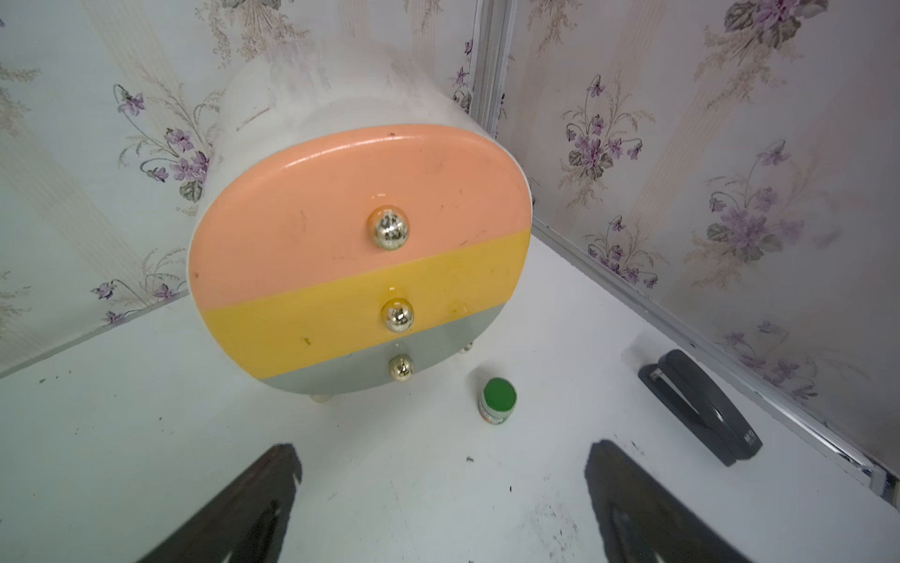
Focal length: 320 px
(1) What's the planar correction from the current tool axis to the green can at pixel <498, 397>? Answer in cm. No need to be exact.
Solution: Move 5cm to the right and 14cm down.
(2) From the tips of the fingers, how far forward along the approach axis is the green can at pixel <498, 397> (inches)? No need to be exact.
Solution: Around 6in to go.
